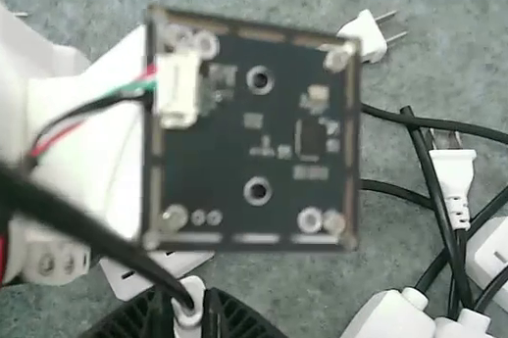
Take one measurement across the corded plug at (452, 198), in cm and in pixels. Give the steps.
True size ≈ 4.0 cm
Opposite edges: (452, 149), (452, 228)
Apparent size = 228 - 149 = 79 px
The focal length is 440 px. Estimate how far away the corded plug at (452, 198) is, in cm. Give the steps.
Distance = focal length * true size / apparent size = 440 * 4.0 / 79 = 22.3 cm
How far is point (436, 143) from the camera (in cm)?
22.9
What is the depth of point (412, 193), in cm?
22.1
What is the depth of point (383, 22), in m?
0.239
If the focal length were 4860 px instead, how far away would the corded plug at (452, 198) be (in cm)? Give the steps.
Distance = focal length * true size / apparent size = 4860 * 4.0 / 79 = 246.1 cm
